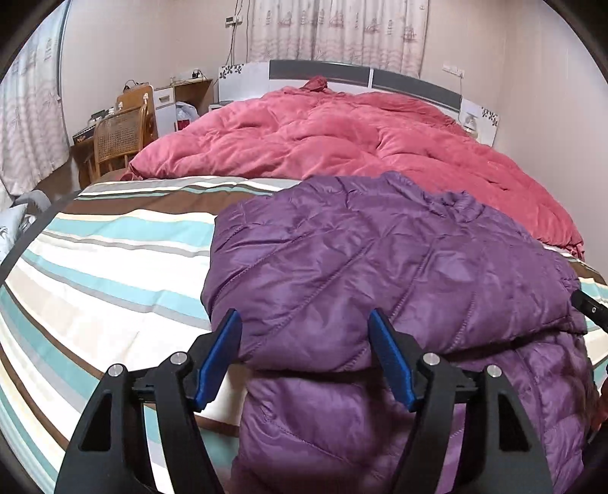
**Estimate how far from the lens the point at <396, 289> is. Report lengths in centimetres. Digits only.**
12.9

**Give me the depth of the point at <353, 199>. Report lengths in centimetres. Digits only.**
23.6

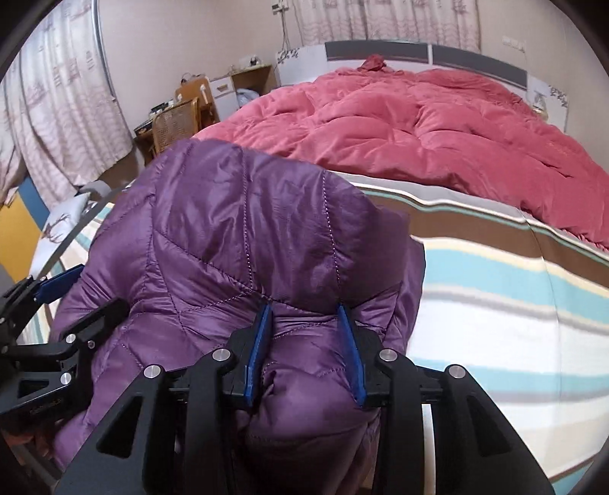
**Estimate how far from the lens the point at <314, 229> is. Report lengths in centimetres. Digits only.**
10.8

**Give me the depth of the point at <423, 197>. Report lengths in centimetres. Digits only.**
24.8

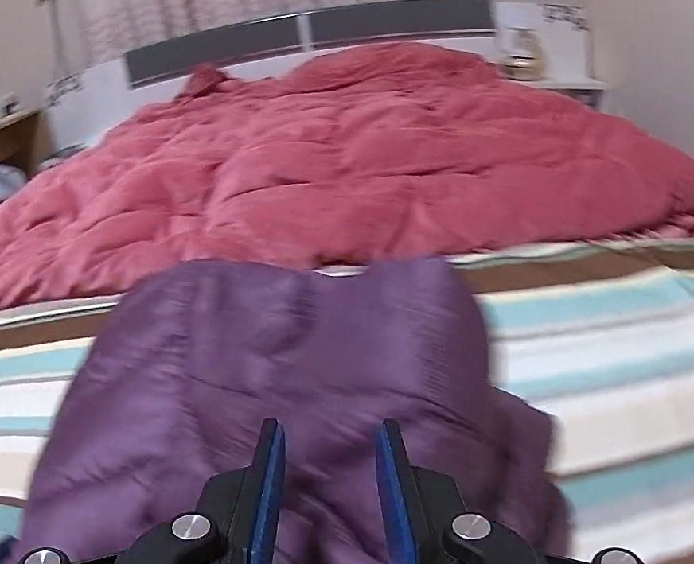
**Estimate how far from the lens the point at <617, 87> is. Report lengths in centimetres. Digits only.**
197.8

**Give me the depth of the point at <520, 198>. Report lengths in centimetres. Digits only.**
72.4

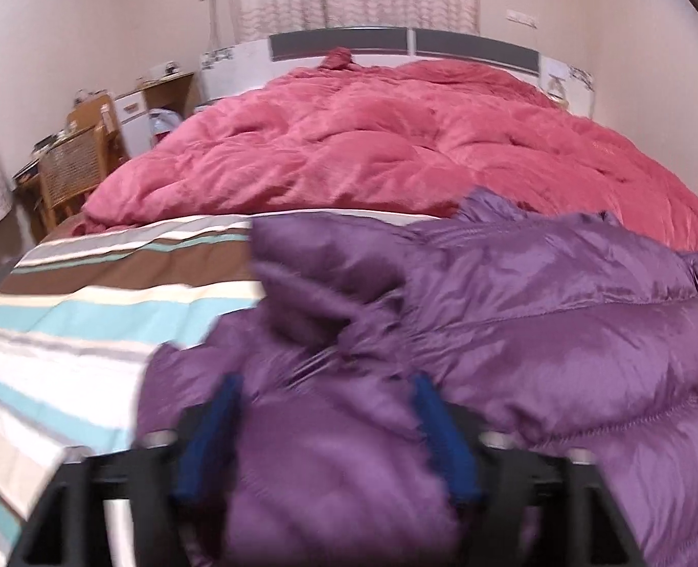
**Estimate how far from the lens the point at <330, 66> is. Report lengths in centimetres. Digits only.**
141.4

**Give me the depth of the point at <138, 258>. Report lengths in centimetres. Digits only.**
24.5

